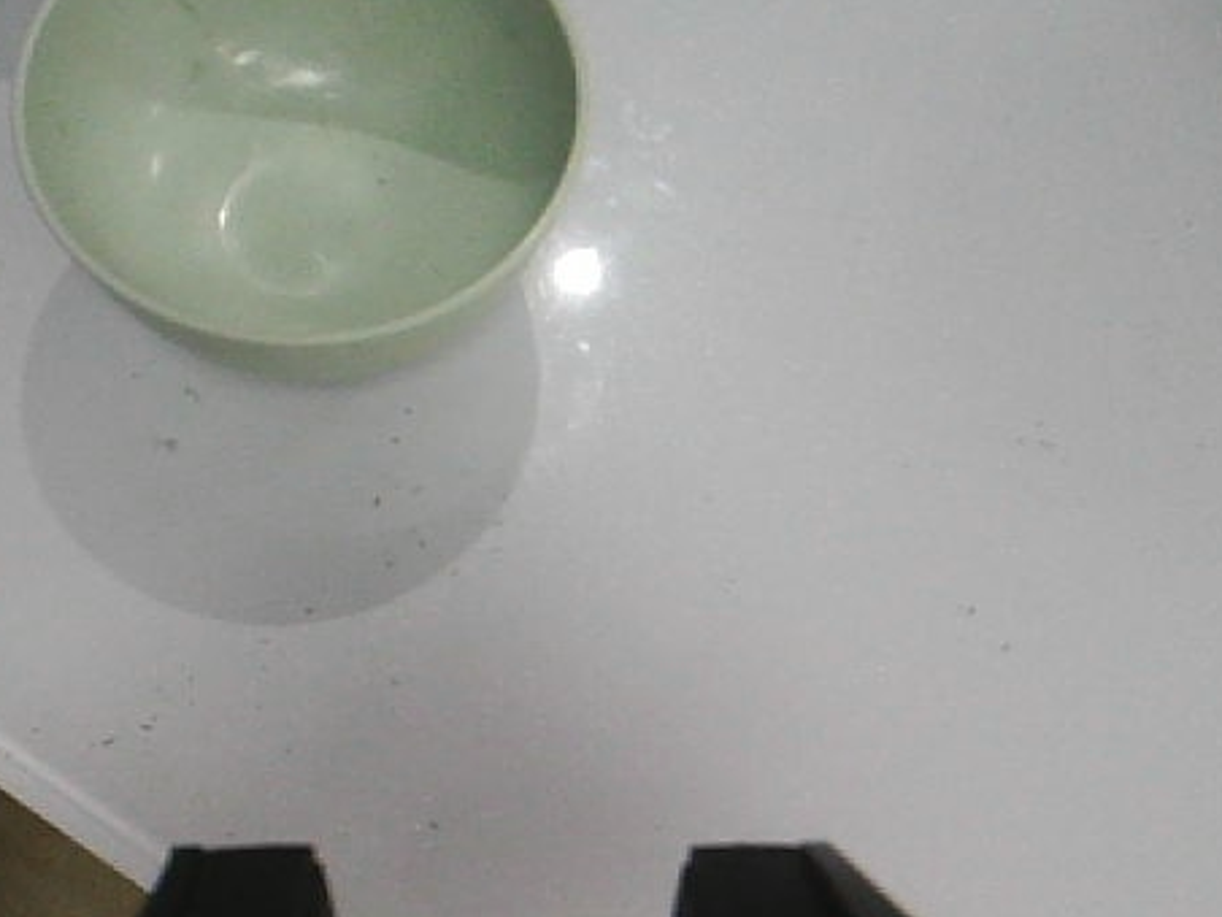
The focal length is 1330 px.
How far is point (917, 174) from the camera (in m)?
0.383
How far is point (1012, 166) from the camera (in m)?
0.385
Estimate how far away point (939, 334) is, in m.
0.367
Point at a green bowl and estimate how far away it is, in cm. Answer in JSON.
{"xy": [298, 160], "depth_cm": 36.7}
